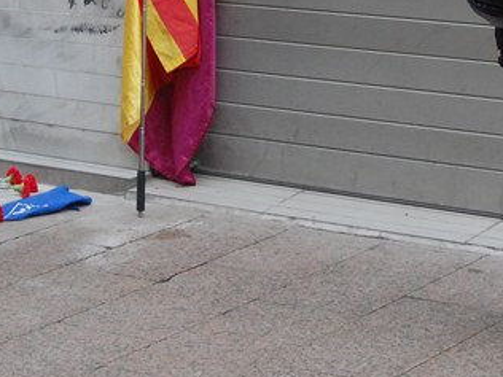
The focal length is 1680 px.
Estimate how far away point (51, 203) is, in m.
6.84
